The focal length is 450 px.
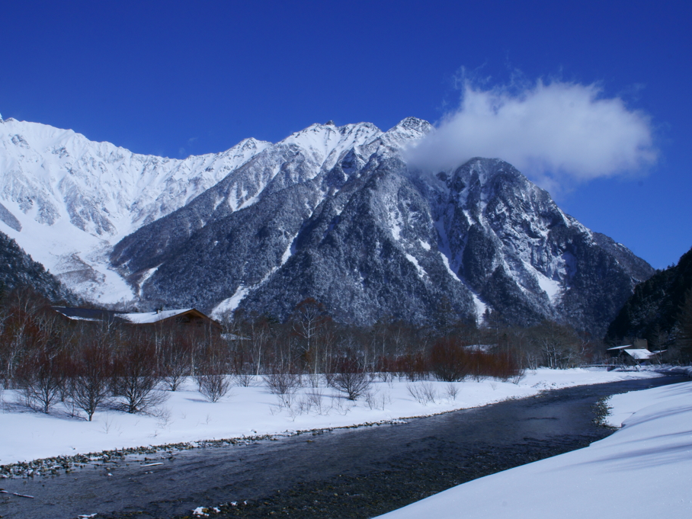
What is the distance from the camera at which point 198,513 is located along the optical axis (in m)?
13.3

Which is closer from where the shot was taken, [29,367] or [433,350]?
[29,367]

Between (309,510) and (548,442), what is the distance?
592 inches

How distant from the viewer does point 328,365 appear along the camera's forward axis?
206ft

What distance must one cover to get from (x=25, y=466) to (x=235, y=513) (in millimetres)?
11158

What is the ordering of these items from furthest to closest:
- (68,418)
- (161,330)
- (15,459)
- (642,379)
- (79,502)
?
(642,379)
(161,330)
(68,418)
(15,459)
(79,502)

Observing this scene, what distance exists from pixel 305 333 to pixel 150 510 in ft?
196

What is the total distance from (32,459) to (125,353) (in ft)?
45.6

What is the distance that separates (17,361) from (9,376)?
3456 mm

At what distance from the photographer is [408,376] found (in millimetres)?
63043

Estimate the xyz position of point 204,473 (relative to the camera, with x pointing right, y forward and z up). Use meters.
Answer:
(-5.61, 18.00, -8.52)

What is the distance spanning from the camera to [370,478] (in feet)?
56.5

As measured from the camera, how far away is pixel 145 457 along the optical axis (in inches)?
818

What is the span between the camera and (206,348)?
55.7 metres

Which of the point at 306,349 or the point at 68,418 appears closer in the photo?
the point at 68,418

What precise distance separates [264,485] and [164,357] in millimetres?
37819

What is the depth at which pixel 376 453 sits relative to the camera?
22.0 metres

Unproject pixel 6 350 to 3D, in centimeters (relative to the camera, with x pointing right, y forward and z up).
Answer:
(-2807, 3739, -754)

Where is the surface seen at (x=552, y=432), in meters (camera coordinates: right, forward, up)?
(11.96, 26.38, -10.04)

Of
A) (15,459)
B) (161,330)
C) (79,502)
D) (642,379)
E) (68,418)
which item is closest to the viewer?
(79,502)

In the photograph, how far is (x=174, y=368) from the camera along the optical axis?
41724 millimetres

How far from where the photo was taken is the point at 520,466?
15.0 meters

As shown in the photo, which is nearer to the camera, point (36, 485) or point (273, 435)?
point (36, 485)
